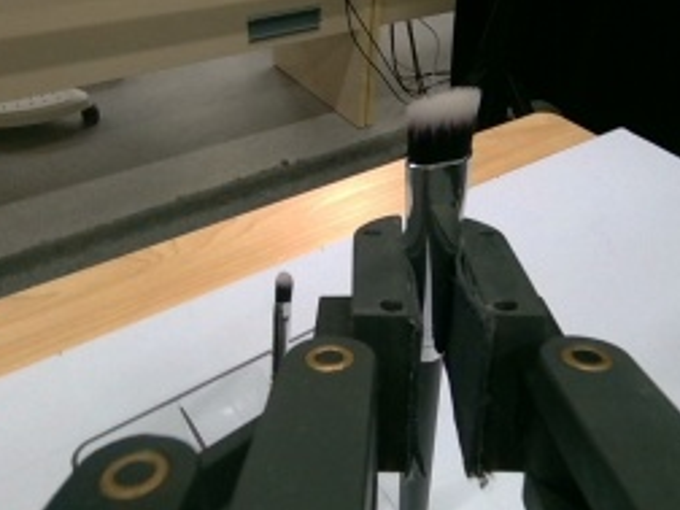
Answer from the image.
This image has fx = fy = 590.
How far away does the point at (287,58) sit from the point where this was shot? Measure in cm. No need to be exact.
approximately 211 centimeters

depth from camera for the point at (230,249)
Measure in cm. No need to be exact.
approximately 50 centimeters

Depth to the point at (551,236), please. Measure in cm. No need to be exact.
approximately 49 centimeters

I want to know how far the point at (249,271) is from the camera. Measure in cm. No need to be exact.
approximately 48 centimeters

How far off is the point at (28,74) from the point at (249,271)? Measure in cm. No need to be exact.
approximately 106 centimeters

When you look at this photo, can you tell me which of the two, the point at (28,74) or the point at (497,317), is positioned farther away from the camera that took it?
the point at (28,74)

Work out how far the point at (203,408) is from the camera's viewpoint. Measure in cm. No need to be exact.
approximately 36 centimeters

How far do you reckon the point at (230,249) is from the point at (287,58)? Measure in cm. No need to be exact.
approximately 176 centimeters

